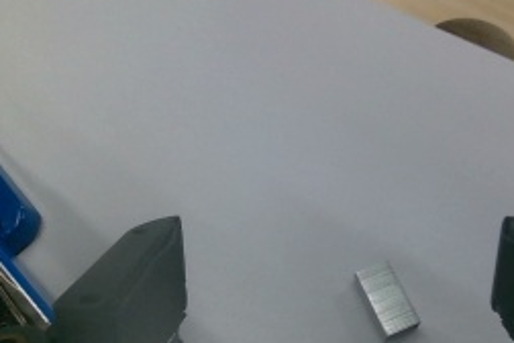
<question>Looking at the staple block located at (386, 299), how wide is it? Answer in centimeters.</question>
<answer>1.2 cm</answer>
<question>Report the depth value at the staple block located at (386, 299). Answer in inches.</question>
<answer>5.9 in</answer>
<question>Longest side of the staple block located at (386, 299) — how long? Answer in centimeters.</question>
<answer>2.4 cm</answer>
